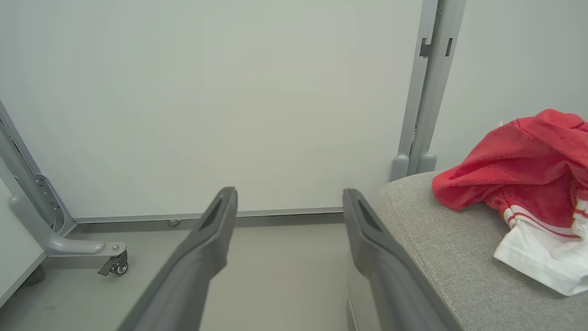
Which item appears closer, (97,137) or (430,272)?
(430,272)

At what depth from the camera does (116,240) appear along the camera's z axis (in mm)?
783

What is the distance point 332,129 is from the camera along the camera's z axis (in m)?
0.645

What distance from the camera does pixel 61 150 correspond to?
0.642 metres

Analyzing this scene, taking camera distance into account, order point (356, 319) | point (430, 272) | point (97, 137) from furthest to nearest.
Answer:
point (97, 137), point (356, 319), point (430, 272)

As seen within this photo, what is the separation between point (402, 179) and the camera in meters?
0.423

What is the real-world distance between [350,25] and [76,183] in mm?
806

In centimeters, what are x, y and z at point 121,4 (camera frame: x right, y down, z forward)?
(-33.6, -31.6, 49.7)

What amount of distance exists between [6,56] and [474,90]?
1.042 meters

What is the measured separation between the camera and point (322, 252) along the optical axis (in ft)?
2.342

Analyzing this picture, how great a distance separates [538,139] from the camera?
232 millimetres

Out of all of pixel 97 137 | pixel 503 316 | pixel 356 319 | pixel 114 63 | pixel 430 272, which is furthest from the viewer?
pixel 97 137

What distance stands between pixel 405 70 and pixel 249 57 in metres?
0.337

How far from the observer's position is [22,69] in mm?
542

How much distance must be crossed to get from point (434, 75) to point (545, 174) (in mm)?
418

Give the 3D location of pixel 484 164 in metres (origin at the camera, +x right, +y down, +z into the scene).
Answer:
(0.206, 0.000, 0.292)

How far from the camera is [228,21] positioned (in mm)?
526

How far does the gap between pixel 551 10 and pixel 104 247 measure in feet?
3.764

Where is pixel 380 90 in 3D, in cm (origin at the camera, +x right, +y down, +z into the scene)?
(19.2, -16.7, 60.5)

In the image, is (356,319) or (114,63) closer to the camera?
(356,319)

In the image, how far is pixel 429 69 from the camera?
23.34 inches

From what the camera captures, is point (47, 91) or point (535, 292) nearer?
point (535, 292)
